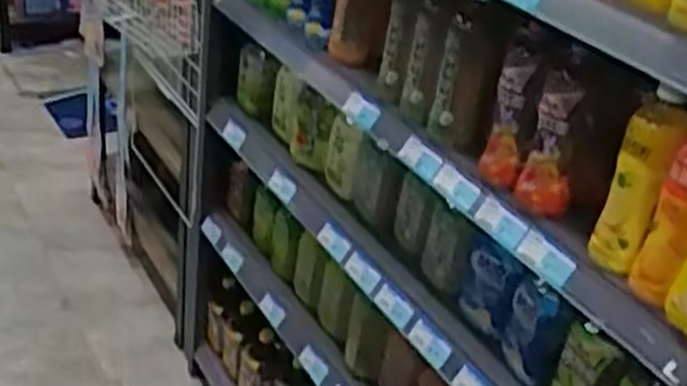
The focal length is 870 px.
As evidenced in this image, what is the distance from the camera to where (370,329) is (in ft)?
5.01

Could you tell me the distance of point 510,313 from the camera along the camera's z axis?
3.994ft

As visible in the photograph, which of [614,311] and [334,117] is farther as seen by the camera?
[334,117]

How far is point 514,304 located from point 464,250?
137 mm

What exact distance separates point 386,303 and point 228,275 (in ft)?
2.42

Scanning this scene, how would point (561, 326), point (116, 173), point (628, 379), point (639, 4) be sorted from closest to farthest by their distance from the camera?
point (639, 4) → point (628, 379) → point (561, 326) → point (116, 173)

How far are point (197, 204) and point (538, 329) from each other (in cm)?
154.7

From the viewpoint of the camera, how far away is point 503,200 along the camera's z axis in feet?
3.73

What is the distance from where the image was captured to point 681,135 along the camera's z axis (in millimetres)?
893

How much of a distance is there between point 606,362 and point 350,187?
0.65 meters

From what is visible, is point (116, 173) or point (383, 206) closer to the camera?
point (383, 206)

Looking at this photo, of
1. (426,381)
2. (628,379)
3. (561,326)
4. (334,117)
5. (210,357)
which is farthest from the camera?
(210,357)

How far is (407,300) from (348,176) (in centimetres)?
31.9

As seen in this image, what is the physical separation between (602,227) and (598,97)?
0.15m

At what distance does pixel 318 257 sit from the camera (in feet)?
5.48

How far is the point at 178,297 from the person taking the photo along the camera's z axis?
2.43 meters

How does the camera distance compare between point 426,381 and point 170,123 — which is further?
point 170,123

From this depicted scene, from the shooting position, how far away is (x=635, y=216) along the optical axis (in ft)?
3.10

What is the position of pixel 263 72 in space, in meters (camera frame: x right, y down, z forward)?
(-0.168, -0.251, 1.809)

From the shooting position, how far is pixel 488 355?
51.53 inches

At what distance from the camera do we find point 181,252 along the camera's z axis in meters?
2.44

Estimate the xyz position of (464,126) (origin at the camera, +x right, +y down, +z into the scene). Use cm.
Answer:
(17.3, -9.6, 123.9)

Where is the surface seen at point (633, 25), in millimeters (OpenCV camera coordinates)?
(314, -181, 941)
